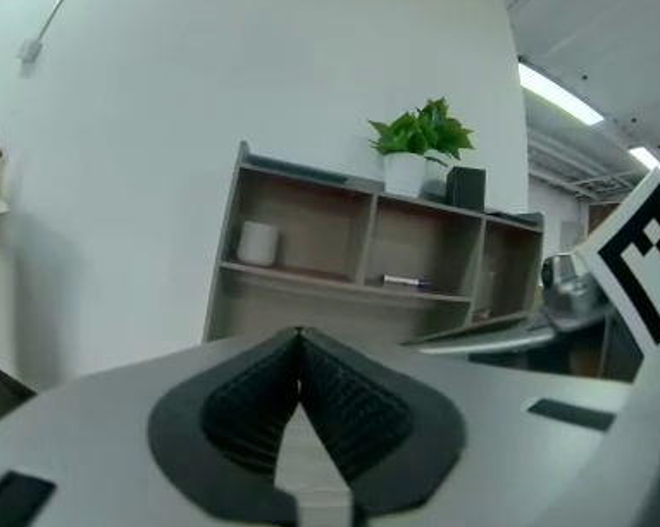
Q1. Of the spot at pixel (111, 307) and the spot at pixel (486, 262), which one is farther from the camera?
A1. The spot at pixel (486, 262)

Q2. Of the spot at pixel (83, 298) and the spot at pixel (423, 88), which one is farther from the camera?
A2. The spot at pixel (423, 88)

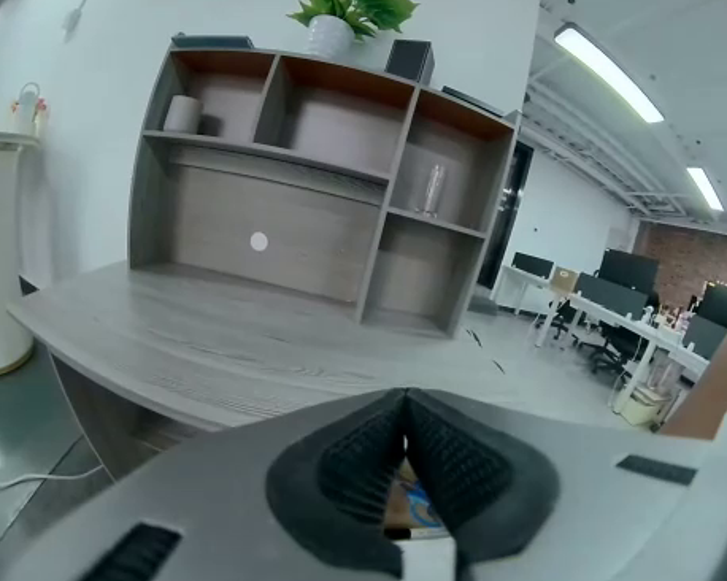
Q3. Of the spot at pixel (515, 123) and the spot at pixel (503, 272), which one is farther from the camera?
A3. The spot at pixel (503, 272)

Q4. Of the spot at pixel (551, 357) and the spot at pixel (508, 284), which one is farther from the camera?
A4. The spot at pixel (508, 284)

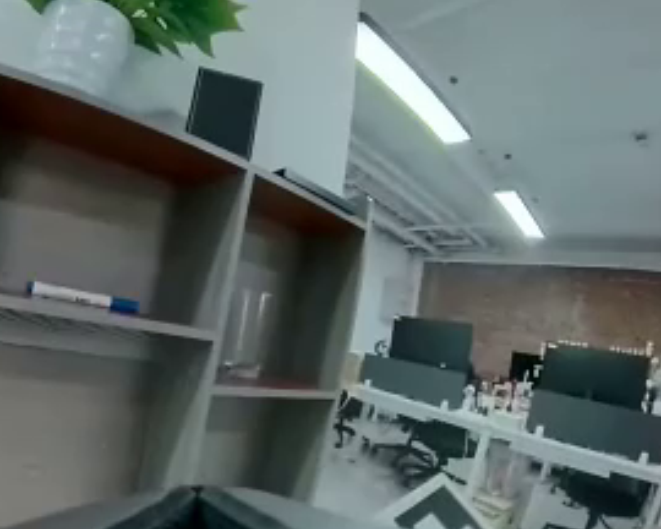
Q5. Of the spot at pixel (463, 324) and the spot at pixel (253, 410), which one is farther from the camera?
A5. The spot at pixel (463, 324)

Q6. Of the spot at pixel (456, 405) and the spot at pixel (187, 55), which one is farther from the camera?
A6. The spot at pixel (456, 405)

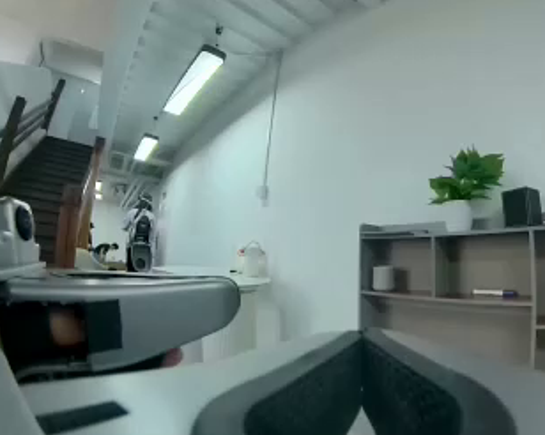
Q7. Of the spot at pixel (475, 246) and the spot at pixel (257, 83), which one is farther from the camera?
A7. The spot at pixel (257, 83)

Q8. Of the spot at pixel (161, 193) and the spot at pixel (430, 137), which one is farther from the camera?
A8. The spot at pixel (161, 193)

